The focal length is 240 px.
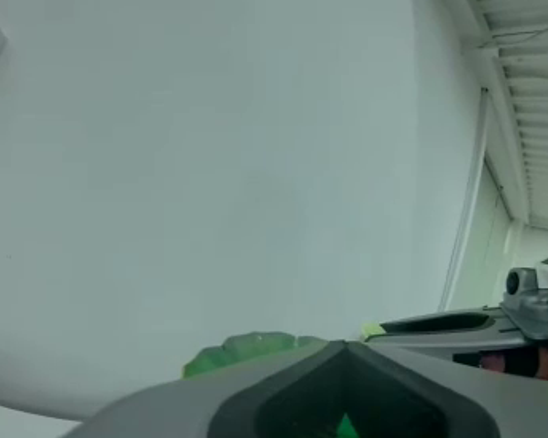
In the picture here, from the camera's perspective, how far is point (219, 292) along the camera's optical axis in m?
0.520

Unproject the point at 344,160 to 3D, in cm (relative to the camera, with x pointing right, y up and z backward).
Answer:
(19.2, 16.7, -64.0)

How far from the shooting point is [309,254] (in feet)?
2.057

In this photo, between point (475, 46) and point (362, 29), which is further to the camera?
point (475, 46)

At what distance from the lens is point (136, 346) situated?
1.457 ft

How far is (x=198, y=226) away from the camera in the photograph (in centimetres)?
48.3

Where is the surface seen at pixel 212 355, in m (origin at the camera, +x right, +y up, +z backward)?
(-0.055, -0.111, -0.188)

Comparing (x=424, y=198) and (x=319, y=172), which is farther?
(x=424, y=198)

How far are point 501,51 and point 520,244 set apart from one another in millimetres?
4121

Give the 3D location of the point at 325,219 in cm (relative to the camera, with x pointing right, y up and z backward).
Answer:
(13.7, 0.0, -63.7)

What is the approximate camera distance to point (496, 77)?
3.380ft

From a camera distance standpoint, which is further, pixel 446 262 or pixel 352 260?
pixel 446 262

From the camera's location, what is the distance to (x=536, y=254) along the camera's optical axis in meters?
2.755

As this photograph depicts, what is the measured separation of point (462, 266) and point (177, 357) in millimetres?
2287

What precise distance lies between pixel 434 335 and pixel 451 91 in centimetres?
135.5

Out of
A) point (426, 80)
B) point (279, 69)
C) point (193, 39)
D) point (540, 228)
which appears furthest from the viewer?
point (540, 228)

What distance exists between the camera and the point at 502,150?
5.384ft

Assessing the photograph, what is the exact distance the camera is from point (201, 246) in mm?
491

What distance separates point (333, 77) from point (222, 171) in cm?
38.8

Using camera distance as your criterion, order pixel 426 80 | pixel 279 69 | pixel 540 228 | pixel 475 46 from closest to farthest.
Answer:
1. pixel 279 69
2. pixel 426 80
3. pixel 475 46
4. pixel 540 228

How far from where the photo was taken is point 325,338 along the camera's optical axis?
0.704 m

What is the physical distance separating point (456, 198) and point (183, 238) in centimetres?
136.8

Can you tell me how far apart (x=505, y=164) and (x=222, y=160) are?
2.969 metres
